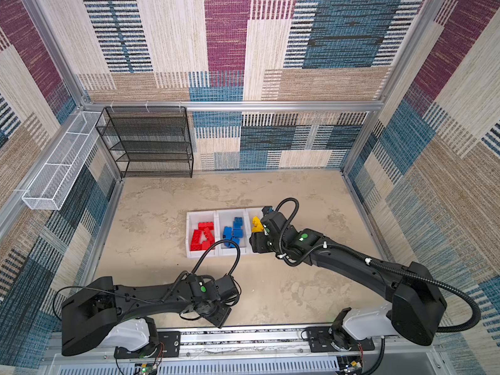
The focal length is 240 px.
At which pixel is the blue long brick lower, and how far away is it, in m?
(237, 232), 0.995 m
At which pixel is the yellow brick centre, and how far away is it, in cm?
(257, 224), 98.3 cm
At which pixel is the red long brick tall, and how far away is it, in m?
(195, 245), 0.942 m
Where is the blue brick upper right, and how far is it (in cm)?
(227, 235), 95.0 cm
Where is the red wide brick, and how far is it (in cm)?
(202, 226), 99.4 cm
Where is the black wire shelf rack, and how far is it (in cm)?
(144, 142), 111.8 cm
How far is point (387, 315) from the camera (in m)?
0.49
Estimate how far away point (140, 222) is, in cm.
104.2
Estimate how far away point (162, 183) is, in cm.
118.6
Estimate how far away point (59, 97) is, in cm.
83.8
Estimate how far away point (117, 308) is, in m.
0.44
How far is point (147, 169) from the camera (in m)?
1.23
